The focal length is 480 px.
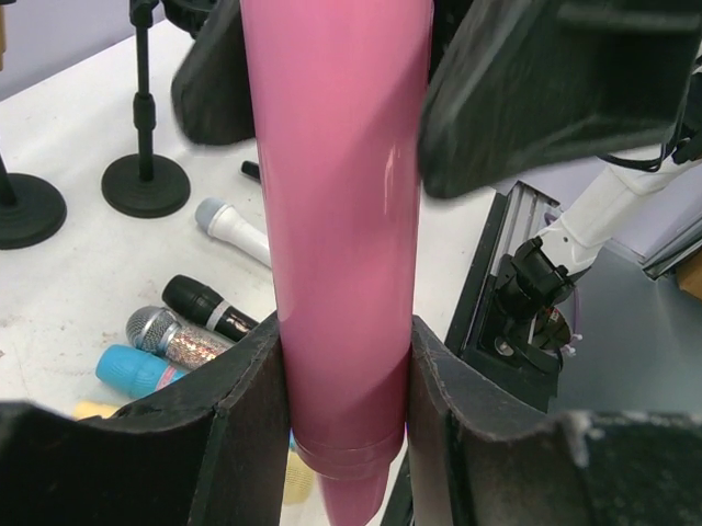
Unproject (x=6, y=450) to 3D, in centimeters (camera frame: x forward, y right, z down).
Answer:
(3.4, -2.5, 1.3)

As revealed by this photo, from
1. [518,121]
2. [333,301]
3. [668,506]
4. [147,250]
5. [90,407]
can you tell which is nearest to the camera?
[668,506]

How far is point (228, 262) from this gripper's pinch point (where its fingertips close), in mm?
498

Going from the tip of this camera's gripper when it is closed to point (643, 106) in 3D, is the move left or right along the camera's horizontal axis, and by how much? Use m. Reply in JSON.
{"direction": "right", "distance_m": 0.064}

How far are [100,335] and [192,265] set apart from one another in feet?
0.44

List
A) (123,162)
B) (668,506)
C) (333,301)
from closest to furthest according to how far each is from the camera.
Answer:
(668,506) → (333,301) → (123,162)

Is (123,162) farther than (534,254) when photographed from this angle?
Yes

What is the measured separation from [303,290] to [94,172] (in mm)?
649

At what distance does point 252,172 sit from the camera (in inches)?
27.78

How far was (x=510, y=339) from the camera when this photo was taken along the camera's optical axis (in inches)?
26.23

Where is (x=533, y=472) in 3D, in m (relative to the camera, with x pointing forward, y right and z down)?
(0.039, 0.015, 0.018)

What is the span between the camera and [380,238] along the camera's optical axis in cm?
9.7

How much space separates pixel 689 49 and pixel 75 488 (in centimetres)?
12.9

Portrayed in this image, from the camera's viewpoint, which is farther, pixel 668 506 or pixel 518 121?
pixel 518 121

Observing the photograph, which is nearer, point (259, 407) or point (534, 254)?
point (259, 407)

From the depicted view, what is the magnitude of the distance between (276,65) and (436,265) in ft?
2.15

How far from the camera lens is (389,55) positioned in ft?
0.26

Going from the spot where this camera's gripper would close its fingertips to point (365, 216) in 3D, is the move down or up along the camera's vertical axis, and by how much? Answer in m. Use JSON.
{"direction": "up", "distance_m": 0.028}

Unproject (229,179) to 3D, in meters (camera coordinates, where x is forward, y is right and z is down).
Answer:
(0.707, -0.178, -0.124)

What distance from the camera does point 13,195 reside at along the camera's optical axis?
559 millimetres

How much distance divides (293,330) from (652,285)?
930mm

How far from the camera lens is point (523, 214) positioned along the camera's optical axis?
2.824ft

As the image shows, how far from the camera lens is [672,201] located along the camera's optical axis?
81.1 cm

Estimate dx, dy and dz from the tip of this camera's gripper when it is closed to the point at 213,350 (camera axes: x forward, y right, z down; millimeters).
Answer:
(354, -145, 73)

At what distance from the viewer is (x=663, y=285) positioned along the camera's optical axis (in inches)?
33.68

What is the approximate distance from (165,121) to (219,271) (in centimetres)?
29.0

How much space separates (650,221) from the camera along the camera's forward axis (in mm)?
849
